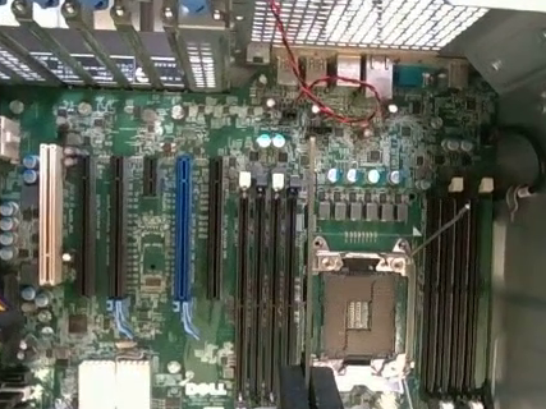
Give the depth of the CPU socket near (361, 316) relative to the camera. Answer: around 33.7 cm
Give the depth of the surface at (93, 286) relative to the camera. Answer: around 32.0 cm
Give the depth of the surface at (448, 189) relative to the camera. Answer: around 33.6 cm
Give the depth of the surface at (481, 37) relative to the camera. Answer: around 26.8 cm
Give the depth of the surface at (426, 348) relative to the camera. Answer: around 34.0 cm
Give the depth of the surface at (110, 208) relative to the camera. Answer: around 32.4 cm
